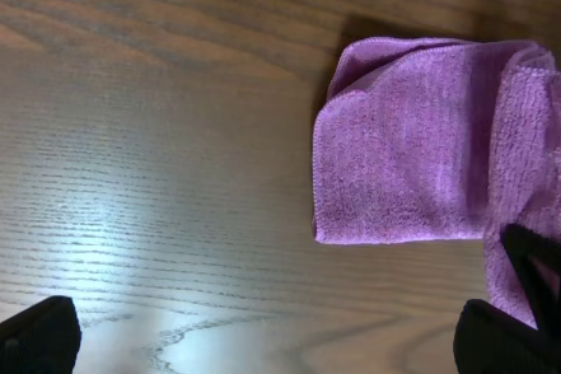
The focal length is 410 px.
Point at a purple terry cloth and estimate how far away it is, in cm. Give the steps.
Pixel: (461, 135)
Opposite edges: (424, 240), (501, 42)
Apparent size = sqrt((501 - 424)^2 + (240 - 42)^2) = 212 px
Actual size ≈ 14.7 cm
Distance = focal length * actual size / apparent size = 410 * 14.7 / 212 = 28.4 cm
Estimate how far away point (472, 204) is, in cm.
30.3
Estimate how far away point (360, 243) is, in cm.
30.8
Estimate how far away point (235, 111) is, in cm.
27.9
